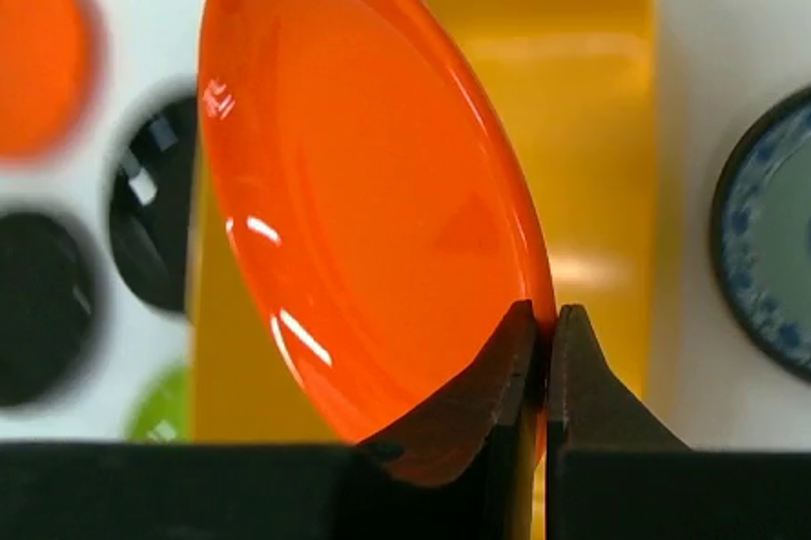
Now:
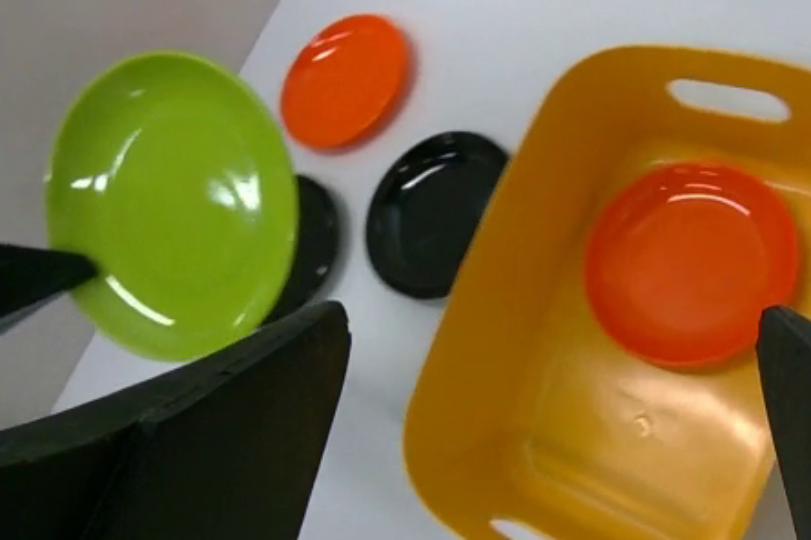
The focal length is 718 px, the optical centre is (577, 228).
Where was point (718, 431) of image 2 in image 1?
hidden
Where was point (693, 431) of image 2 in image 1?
hidden
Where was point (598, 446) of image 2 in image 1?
hidden
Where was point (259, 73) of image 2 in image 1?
out of view
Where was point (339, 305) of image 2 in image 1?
on the gripper
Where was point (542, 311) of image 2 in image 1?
hidden
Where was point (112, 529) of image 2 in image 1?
on the gripper
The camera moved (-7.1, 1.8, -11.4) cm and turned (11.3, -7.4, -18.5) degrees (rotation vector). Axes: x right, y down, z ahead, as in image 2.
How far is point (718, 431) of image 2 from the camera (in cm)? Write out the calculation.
In image 1: hidden, so can't triangulate
Depth ≈ 46.2 cm
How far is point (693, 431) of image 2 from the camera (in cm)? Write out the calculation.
In image 1: hidden, so can't triangulate
Depth ≈ 46.8 cm
